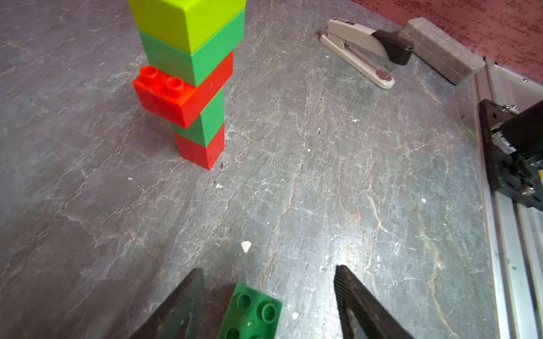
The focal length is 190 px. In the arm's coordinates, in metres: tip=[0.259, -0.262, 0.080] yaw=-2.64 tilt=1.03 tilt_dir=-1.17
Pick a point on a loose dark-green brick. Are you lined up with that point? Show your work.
Loose dark-green brick: at (253, 311)
Where the gripper would land if it went straight down: (254, 282)
Gap right in the image ≈ -0.004 m
Gap up in the image ≈ -0.016 m
Image right, in the arm's axes = (cos(yaw), sin(yaw)) = (cos(-2.64), sin(-2.64)) = (-0.877, -0.481)
Image up, in the arm's axes = (-sin(yaw), cos(yaw)) = (0.481, -0.877)
Move = gap right × image right + gap up × image up = -0.004 × (-0.877, -0.481) + (-0.016) × (0.481, -0.877) = (-0.004, 0.016) m
New position = tip + move = (0.259, -0.262) + (-0.004, 0.016) = (0.255, -0.246) m
Distance to move = √((-0.004)² + 0.016²) = 0.016 m
Lined up (within 0.02 m)? 0.016 < 0.02, so yes
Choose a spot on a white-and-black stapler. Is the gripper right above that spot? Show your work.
White-and-black stapler: at (367, 50)
Where the gripper would land if it went straight down: (254, 282)
Gap right in the image ≈ 0.171 m
Gap up in the image ≈ 0.314 m
Image right, in the arm's axes = (cos(yaw), sin(yaw)) = (cos(-2.64), sin(-2.64)) = (-0.877, -0.481)
Image up, in the arm's axes = (-sin(yaw), cos(yaw)) = (0.481, -0.877)
Move = gap right × image right + gap up × image up = 0.171 × (-0.877, -0.481) + 0.314 × (0.481, -0.877) = (0.001, -0.358) m
New position = tip + move = (0.259, -0.262) + (0.001, -0.358) = (0.260, -0.620) m
Distance to move = √(0.001² + (-0.358)²) = 0.358 m
Lined up (within 0.02 m)? 0.358 ≥ 0.02, so no
